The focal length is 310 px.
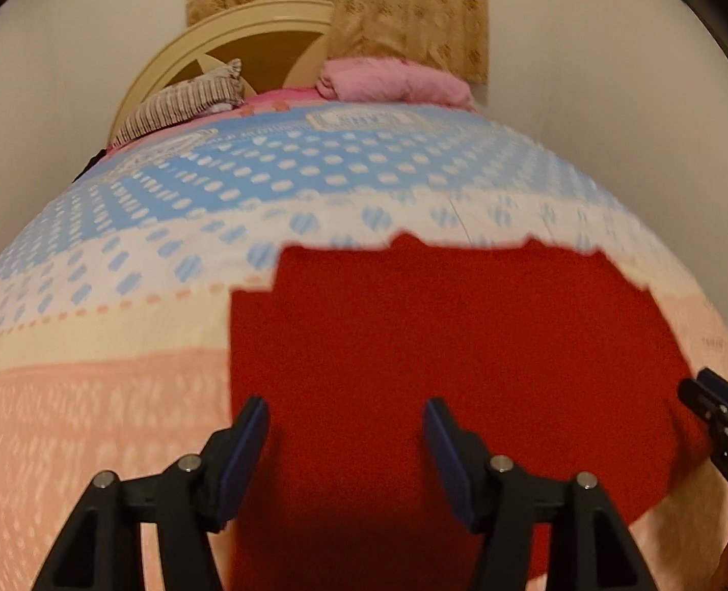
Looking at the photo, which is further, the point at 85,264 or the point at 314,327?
the point at 85,264

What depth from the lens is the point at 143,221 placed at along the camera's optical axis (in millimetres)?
352

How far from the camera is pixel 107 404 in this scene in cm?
15.9

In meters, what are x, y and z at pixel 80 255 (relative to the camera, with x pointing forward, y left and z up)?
(0.296, 0.389, 0.067)

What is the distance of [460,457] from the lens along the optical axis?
0.081 metres

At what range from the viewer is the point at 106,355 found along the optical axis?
18.9 centimetres

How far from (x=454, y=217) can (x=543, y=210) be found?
15.4 centimetres

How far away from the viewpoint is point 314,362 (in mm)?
190

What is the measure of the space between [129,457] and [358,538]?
0.487 ft

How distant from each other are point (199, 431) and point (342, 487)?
0.304 ft

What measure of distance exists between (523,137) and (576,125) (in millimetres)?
971

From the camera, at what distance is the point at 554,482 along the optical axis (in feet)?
0.218

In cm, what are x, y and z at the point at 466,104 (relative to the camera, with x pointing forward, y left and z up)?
(99.7, -40.5, 74.6)

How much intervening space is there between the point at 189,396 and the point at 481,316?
214 millimetres

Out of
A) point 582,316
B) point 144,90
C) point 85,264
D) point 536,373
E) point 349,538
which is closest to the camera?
point 349,538

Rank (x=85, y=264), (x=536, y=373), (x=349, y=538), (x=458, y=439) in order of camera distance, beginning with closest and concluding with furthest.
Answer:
(x=458, y=439)
(x=349, y=538)
(x=536, y=373)
(x=85, y=264)

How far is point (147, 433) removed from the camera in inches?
5.83

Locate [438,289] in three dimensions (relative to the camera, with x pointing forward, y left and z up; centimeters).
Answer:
(24.2, -5.9, 0.5)

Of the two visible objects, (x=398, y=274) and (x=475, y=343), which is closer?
(x=475, y=343)

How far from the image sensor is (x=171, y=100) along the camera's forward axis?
954mm

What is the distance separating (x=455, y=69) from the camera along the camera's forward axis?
1255 mm

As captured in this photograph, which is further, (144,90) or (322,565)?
(144,90)

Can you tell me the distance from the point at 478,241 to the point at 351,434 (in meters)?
0.226
